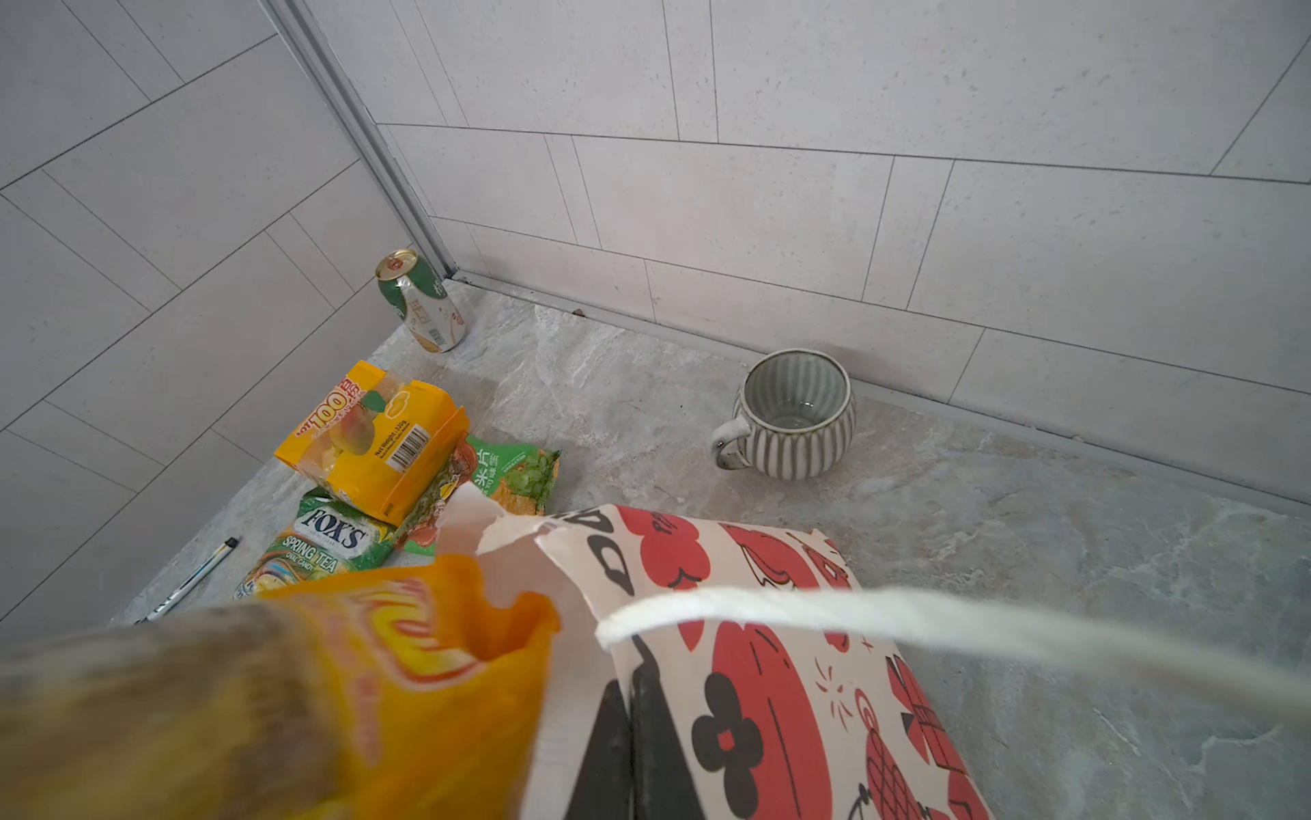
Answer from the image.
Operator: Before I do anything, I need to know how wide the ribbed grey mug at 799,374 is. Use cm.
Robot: Just about 9.4 centimeters.
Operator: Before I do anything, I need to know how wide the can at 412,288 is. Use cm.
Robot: Just about 6.3 centimeters.
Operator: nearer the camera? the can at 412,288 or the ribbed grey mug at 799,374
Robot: Looks like the ribbed grey mug.
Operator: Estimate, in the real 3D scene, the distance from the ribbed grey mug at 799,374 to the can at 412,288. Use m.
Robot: Roughly 0.448 meters.
